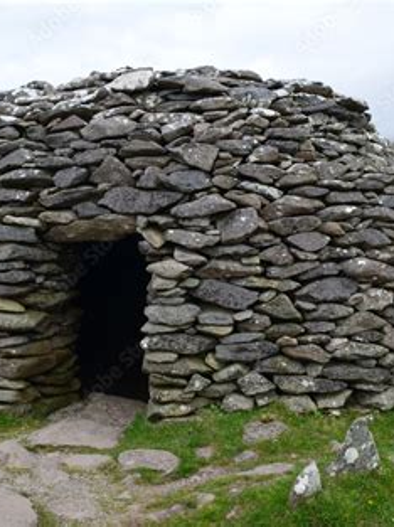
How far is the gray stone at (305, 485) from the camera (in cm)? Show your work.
Edges: (314, 460), (292, 503)
Physical span ≈ 39.1 cm
Span in pixels = √((314 - 292)² + (503 - 460)²) = 48 px
Focal length ≈ 630 px
Distance from the camera = focal length · physical span / span in pixels = 630 · 39.1 / 48 = 513.2 cm
